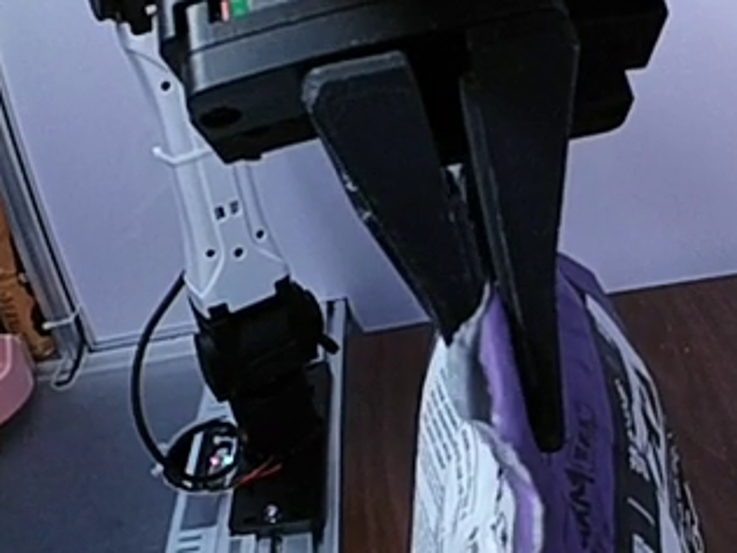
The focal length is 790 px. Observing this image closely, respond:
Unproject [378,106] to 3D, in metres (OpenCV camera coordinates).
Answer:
(0.001, -0.030, 0.139)

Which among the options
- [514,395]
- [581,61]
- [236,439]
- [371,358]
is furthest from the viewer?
[371,358]

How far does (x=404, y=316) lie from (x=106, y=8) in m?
0.472

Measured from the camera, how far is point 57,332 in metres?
0.802

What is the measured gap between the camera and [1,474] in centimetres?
65.3

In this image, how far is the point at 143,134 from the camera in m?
0.731

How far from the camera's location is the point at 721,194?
742 millimetres

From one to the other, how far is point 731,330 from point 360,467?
343 millimetres

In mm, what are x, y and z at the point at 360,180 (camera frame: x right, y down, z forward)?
(-2, -17, 140)

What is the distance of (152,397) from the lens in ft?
2.356

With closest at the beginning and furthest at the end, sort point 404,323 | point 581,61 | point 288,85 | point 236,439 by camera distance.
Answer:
point 288,85
point 581,61
point 236,439
point 404,323

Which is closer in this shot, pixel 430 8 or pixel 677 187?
pixel 430 8

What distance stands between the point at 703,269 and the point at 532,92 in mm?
717

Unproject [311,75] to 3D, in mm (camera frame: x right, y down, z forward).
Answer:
(-11, -36, 141)

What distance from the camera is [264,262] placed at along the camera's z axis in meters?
0.515

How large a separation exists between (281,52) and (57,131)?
66.1 centimetres

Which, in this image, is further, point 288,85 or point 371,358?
point 371,358

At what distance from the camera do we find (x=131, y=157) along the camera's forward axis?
29.18 inches

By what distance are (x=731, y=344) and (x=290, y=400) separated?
1.217 ft

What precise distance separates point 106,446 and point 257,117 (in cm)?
57.6

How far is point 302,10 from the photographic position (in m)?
0.141

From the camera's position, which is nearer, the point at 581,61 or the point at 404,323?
the point at 581,61

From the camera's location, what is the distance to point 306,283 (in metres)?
0.799
